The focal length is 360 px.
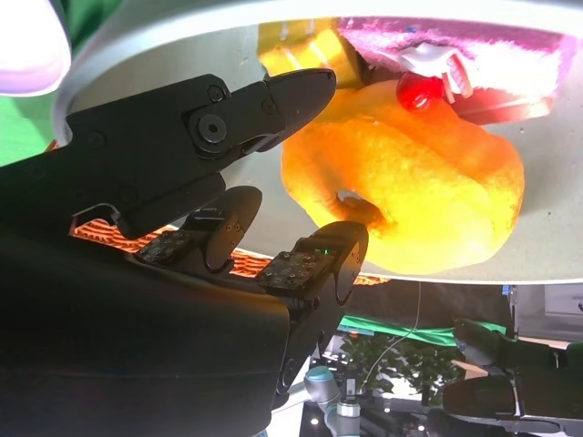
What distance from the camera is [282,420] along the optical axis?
68.75 inches

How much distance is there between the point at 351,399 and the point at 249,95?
120.7 centimetres

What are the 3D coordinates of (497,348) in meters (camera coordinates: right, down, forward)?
(0.128, 0.083, 0.221)

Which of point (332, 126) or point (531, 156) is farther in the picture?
point (531, 156)

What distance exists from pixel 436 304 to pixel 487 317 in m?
0.163

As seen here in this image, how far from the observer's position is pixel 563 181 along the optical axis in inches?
5.69

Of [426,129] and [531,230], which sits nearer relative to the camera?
[426,129]

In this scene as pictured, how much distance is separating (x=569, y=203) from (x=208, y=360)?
0.511ft

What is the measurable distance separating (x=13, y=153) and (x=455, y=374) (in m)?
4.176

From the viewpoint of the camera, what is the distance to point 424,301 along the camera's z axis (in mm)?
987

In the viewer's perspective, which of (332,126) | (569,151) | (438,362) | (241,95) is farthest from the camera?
(438,362)

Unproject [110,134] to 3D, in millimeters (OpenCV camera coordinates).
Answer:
(-35, -16, 67)

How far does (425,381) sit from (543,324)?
243.7cm

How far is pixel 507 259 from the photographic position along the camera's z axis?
16.0cm

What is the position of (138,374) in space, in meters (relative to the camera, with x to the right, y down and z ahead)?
(-0.024, 0.024, 0.054)

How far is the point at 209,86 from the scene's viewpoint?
0.078 m

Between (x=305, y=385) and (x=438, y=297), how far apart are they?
30.02 inches

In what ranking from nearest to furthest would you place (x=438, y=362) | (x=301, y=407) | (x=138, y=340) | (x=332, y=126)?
(x=138, y=340) → (x=332, y=126) → (x=301, y=407) → (x=438, y=362)

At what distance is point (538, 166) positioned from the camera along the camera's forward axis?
0.484 feet

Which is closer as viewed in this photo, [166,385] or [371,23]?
[166,385]

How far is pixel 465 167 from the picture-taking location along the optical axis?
0.377 ft

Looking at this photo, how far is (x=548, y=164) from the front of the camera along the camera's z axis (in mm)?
145

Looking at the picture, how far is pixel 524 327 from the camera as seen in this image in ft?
5.678
